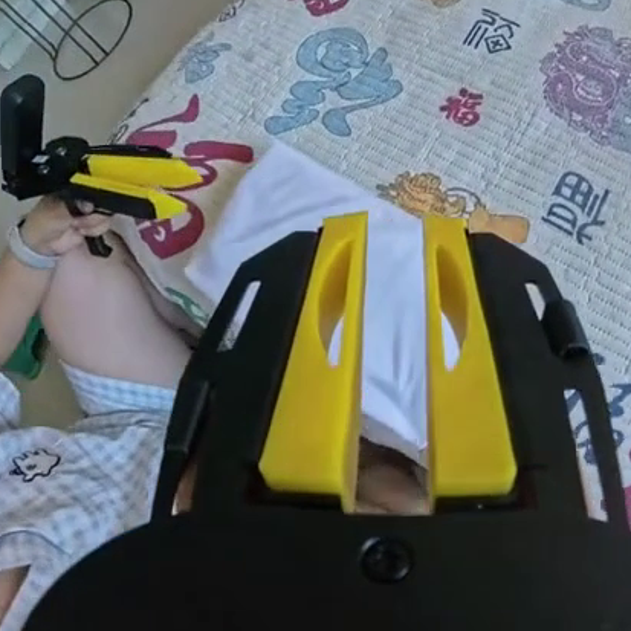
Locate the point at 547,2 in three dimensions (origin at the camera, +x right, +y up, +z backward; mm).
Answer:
(266, 363, -363)

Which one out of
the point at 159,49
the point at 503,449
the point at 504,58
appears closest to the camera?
the point at 503,449

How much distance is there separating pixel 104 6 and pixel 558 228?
5.599 ft

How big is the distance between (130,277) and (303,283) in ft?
1.622

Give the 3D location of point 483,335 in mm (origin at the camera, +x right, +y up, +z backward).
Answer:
(32, -5, -79)

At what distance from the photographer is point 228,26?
0.486m

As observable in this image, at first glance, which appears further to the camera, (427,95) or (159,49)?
(159,49)

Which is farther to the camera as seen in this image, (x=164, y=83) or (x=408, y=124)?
(x=164, y=83)

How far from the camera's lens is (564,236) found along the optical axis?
0.351m

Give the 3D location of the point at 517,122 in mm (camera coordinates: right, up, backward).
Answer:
(201, 191, -369)

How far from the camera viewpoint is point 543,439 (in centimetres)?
6.3

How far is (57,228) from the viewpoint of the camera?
1.373 ft

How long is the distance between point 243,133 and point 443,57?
9.56 inches

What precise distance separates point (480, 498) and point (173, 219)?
0.459 meters

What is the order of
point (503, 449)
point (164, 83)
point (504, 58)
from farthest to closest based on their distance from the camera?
point (164, 83)
point (504, 58)
point (503, 449)

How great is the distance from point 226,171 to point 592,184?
38.4cm

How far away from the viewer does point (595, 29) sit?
1.124ft

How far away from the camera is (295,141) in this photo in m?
0.440

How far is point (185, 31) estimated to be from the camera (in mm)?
1094

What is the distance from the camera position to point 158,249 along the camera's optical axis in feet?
1.566

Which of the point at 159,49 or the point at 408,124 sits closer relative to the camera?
the point at 408,124

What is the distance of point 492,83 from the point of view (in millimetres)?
377

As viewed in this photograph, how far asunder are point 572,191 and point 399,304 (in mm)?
204
